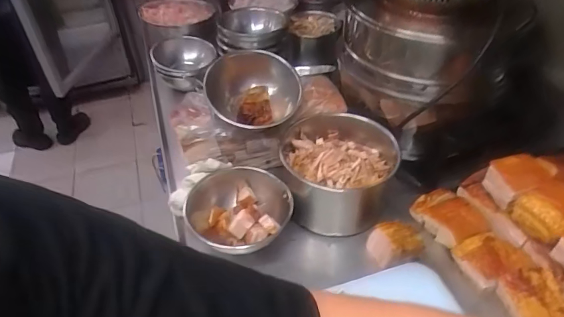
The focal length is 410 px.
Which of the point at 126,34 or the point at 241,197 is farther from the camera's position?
the point at 126,34

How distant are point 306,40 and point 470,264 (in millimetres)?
713

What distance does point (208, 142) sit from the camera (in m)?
0.730

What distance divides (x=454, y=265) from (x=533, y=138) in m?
0.297

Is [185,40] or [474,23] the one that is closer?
[474,23]

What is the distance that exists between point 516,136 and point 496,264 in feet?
0.872

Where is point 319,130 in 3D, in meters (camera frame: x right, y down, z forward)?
(0.071, -0.052, 0.774)

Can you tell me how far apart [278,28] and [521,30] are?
1.964 feet

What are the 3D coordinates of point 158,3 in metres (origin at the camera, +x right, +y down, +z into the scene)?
(-0.364, -0.456, 1.203)

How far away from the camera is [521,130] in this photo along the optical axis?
0.735 meters

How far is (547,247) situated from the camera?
1.959ft

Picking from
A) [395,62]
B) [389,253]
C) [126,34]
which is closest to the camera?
[389,253]

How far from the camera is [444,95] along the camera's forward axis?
641 millimetres

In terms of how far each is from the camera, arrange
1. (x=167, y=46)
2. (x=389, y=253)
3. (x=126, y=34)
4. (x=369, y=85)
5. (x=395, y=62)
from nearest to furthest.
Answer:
1. (x=389, y=253)
2. (x=369, y=85)
3. (x=395, y=62)
4. (x=167, y=46)
5. (x=126, y=34)

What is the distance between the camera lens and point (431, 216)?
69.0 centimetres

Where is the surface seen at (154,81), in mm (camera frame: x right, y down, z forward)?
(-314, -189, 1009)

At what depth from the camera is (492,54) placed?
615 millimetres

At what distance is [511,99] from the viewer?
2.274 feet

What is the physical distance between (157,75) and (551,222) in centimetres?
85.4

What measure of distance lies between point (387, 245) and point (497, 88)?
0.323 m

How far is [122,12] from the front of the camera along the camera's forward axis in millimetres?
2571

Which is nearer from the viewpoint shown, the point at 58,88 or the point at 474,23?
the point at 474,23

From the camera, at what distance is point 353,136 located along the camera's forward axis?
77.5cm
